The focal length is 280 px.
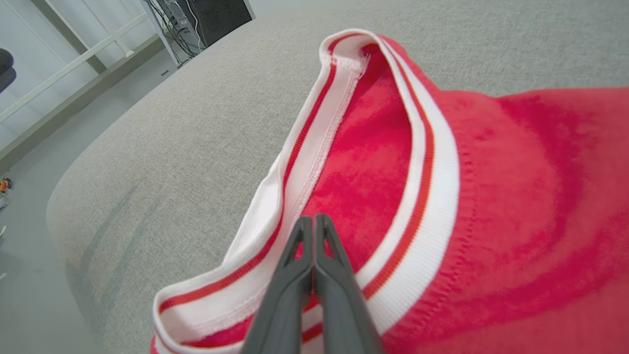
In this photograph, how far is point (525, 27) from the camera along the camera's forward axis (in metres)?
0.185

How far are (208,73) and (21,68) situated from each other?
1.688 metres

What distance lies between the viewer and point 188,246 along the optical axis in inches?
6.67

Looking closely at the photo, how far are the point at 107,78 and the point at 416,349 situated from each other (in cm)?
200.8

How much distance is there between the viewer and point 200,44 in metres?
1.377

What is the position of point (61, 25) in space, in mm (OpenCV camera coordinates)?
(-1319, -796, 1431)

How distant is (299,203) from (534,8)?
21.8cm

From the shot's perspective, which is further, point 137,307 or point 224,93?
point 224,93

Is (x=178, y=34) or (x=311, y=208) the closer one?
(x=311, y=208)

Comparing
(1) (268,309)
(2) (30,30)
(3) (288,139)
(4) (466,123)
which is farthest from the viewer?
(2) (30,30)

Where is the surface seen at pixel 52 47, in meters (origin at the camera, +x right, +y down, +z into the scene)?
(-1.367, -0.678, 1.424)

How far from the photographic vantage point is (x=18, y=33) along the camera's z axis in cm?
131.3

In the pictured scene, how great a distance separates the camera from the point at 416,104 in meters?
0.111

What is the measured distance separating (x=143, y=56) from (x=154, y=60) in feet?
0.207

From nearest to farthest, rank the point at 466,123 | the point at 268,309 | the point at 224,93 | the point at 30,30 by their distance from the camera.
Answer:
the point at 268,309
the point at 466,123
the point at 224,93
the point at 30,30

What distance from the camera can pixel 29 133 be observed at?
1.368 meters

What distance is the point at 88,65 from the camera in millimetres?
1558

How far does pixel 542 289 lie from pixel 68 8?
2.128 metres

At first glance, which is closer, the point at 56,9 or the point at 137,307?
the point at 137,307

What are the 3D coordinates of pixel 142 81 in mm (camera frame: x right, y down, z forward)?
(-962, -536, 1565)

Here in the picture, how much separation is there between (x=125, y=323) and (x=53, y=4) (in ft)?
6.500

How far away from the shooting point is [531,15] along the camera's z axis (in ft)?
0.634

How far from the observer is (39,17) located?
1.360 m
